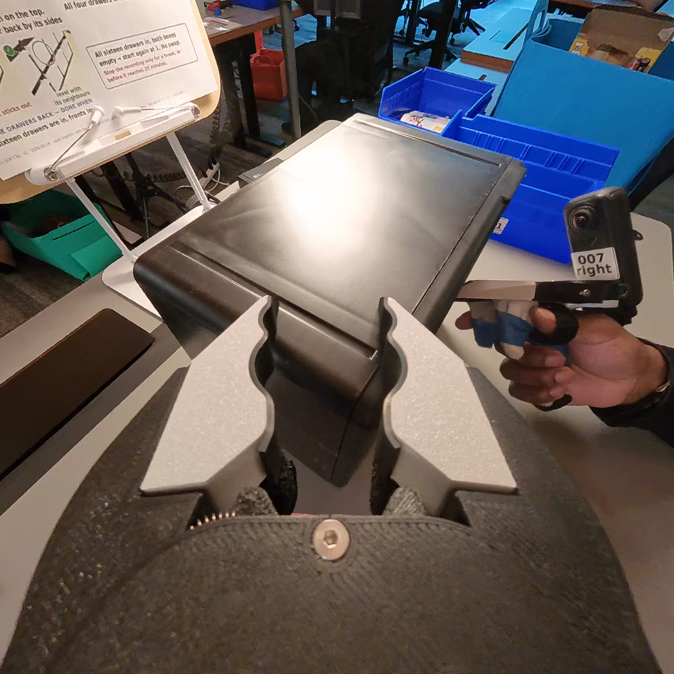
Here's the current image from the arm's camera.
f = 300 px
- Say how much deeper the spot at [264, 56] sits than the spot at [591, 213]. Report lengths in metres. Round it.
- 2.39 m
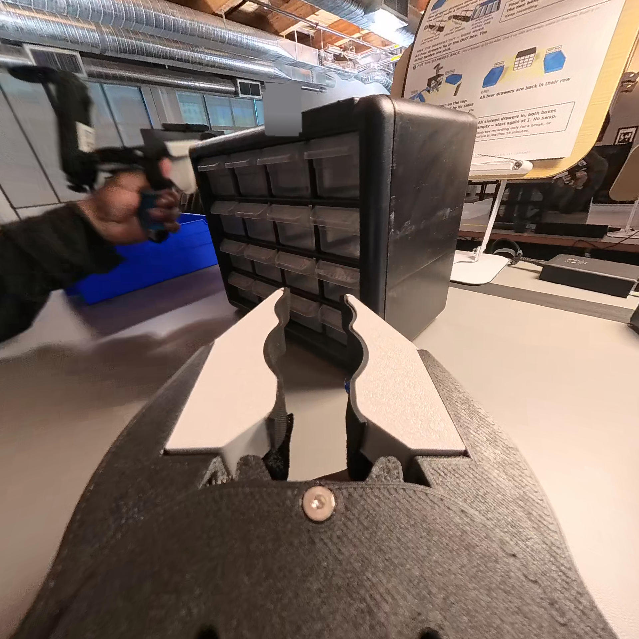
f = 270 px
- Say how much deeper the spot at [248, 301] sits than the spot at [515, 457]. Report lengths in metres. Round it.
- 0.32 m
